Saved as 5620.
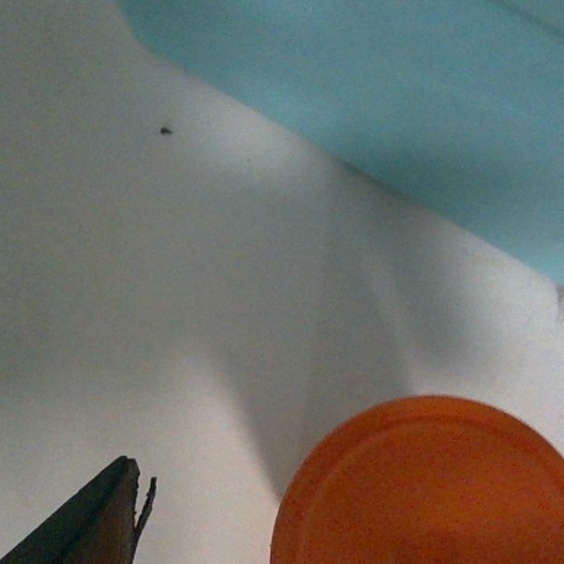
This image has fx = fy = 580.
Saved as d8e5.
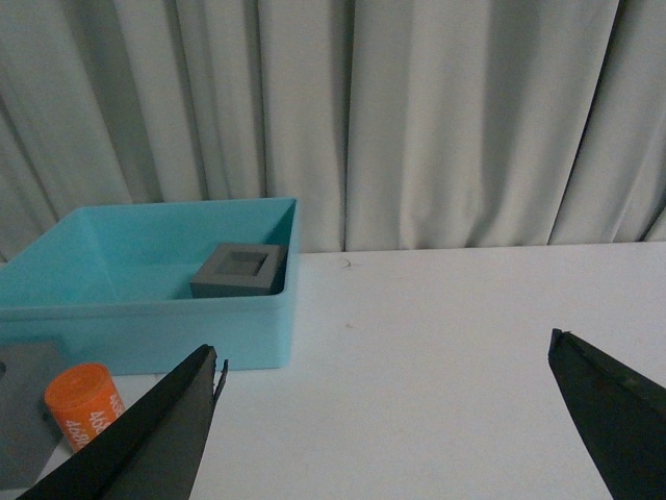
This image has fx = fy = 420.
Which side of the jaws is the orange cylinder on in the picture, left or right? Left
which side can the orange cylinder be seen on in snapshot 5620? Right
